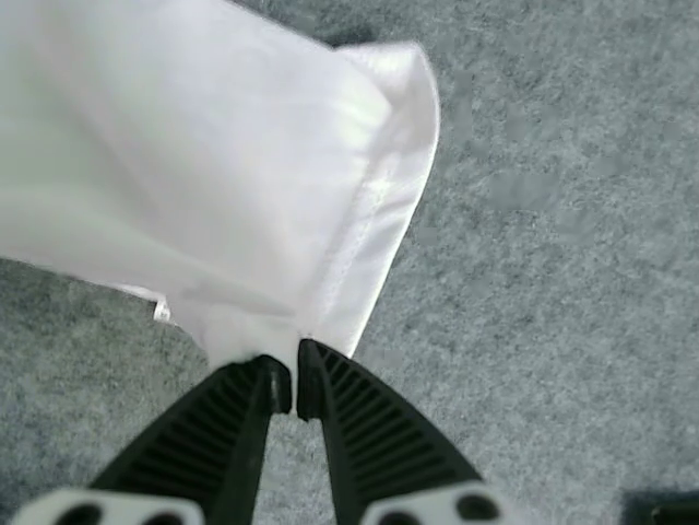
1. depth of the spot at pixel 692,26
22.7cm.
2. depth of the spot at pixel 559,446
22.0cm.
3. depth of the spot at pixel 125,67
16.9cm.
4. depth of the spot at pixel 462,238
21.2cm.
